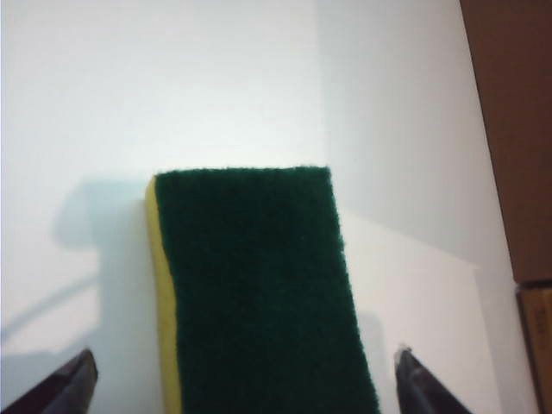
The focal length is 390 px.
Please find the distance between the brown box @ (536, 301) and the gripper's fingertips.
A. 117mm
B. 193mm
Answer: B. 193mm
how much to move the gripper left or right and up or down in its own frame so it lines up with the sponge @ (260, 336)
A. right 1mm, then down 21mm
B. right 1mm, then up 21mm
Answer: A. right 1mm, then down 21mm
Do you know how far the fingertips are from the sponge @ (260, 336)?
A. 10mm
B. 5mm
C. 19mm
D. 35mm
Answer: D. 35mm
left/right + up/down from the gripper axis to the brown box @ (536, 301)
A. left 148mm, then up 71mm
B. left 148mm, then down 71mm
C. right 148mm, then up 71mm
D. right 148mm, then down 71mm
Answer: D. right 148mm, then down 71mm
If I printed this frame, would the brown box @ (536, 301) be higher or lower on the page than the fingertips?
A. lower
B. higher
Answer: B. higher
